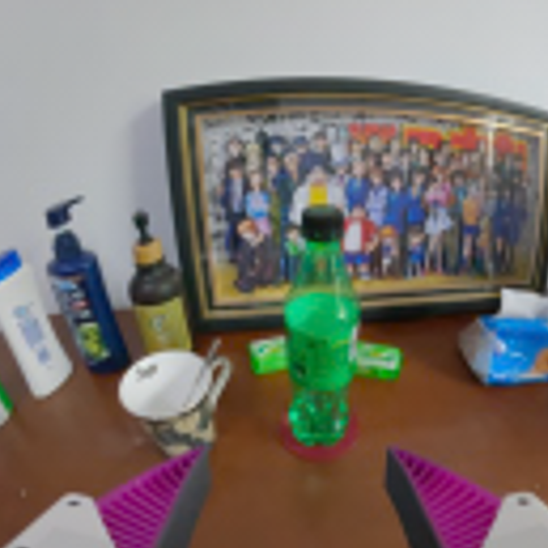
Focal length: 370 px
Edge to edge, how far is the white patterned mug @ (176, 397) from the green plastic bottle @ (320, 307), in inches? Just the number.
2.9
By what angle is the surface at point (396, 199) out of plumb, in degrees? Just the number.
12
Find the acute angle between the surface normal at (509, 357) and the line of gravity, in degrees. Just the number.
65
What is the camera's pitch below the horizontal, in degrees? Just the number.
29
